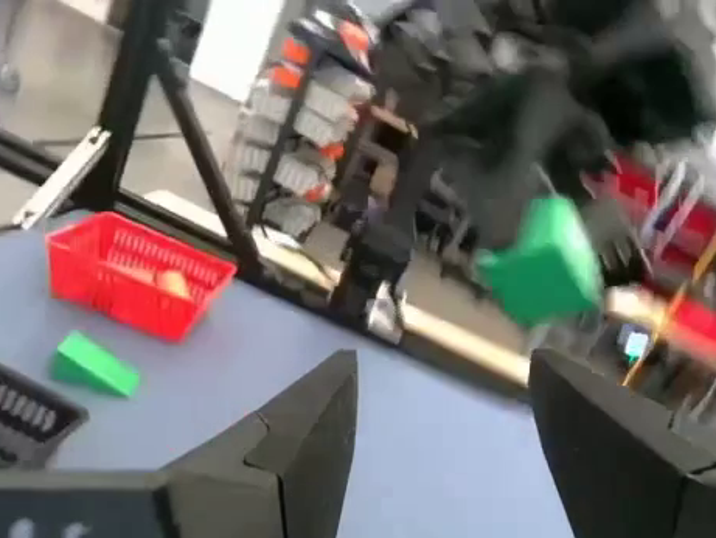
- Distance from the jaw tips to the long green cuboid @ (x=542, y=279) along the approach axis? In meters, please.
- approximately 0.058 meters
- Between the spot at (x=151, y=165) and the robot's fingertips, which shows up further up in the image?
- the spot at (x=151, y=165)
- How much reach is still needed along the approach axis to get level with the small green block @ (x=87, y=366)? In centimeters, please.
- approximately 24.0 centimeters
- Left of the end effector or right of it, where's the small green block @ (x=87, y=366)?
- left
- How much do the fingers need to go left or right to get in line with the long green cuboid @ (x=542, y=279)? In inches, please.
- 1.5 inches to the right
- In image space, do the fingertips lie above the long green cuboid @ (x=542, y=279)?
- no
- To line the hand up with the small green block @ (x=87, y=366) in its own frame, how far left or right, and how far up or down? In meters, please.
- 0.246 meters to the left / 0.139 meters down
